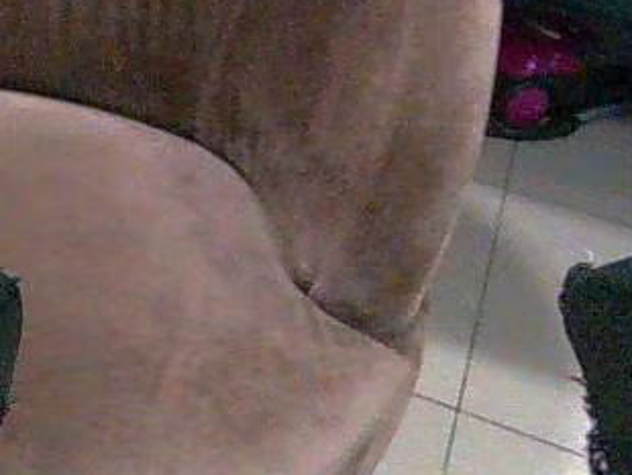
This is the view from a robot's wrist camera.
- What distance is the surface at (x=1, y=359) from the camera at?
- 9.0 centimetres
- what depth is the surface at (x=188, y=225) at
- 75.7 centimetres
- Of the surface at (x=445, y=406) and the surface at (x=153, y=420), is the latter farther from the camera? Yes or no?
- no
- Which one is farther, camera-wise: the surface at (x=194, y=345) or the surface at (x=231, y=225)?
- the surface at (x=231, y=225)
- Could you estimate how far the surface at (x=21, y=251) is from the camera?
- 67.0 centimetres
